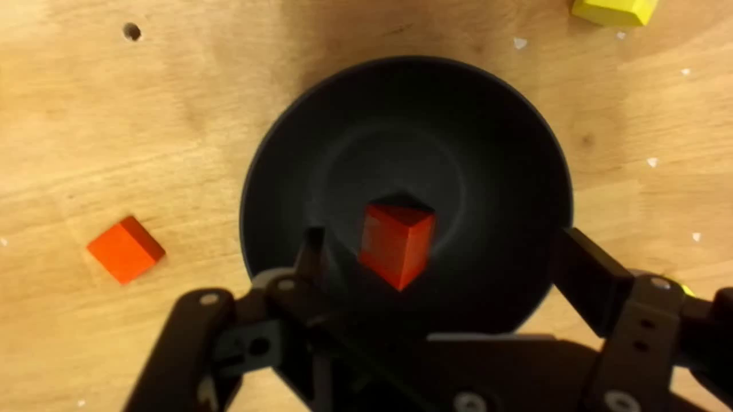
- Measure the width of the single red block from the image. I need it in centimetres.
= 4.4
